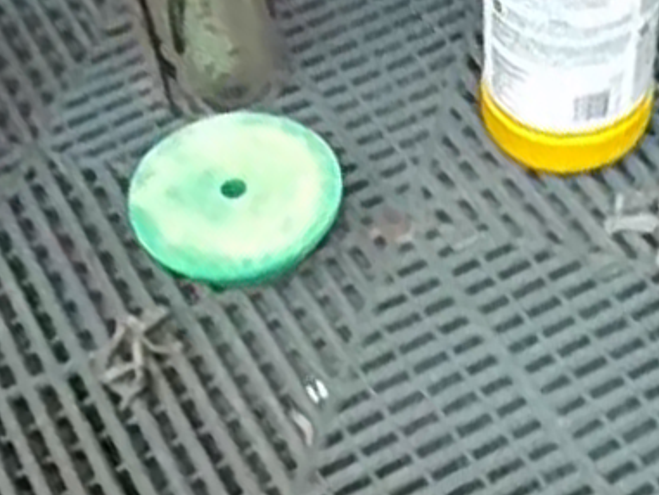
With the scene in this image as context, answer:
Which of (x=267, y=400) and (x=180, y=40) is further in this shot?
(x=180, y=40)

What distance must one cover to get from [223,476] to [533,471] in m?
0.13

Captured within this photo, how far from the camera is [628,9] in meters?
0.58

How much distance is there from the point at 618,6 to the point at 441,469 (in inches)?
8.31

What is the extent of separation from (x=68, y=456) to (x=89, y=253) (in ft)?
0.42

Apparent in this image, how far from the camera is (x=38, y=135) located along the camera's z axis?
2.380 feet

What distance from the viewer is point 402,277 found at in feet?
2.09

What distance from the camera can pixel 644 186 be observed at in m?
0.65

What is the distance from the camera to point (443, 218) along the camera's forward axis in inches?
25.80

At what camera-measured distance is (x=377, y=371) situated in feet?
1.97

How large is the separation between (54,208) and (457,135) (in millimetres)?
208

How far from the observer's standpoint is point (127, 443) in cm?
59.7

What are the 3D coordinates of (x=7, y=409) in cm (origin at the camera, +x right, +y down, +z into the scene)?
(-14.4, 7.3, 61.4)

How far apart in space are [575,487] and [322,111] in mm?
251

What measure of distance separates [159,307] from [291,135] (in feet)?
0.35

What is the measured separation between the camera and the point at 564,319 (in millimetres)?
614

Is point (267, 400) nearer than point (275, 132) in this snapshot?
Yes

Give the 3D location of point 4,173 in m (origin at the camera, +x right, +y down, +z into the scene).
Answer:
(-0.166, -0.037, 0.714)

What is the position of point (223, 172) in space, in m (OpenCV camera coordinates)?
(-0.049, -0.035, 0.650)

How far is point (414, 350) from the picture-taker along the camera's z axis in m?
0.61

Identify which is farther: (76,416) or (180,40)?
(180,40)
